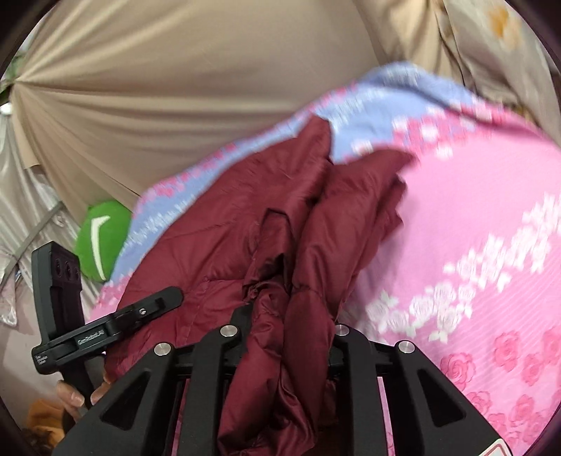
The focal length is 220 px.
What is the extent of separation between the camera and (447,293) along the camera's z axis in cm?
15.8

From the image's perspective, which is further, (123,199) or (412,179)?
(123,199)

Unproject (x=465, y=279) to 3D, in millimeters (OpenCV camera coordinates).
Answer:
(177, 38, 153)

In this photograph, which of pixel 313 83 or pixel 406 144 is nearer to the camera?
pixel 406 144

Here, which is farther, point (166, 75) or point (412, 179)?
point (166, 75)

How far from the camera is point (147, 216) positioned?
0.695 metres

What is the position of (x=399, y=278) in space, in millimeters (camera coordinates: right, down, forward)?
(119, 38, 196)

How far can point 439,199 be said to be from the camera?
0.220m

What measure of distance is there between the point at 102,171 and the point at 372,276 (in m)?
0.985

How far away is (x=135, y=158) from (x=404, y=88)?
0.864 metres

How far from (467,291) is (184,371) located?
0.224 m

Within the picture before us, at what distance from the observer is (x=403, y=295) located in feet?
0.602

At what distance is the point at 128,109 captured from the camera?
0.486 meters

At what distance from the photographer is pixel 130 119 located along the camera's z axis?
517 millimetres

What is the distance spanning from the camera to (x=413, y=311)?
0.168 m

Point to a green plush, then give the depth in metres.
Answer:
(102, 239), 0.685 metres

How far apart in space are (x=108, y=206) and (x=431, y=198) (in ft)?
3.471

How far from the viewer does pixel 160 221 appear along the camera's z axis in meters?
0.671
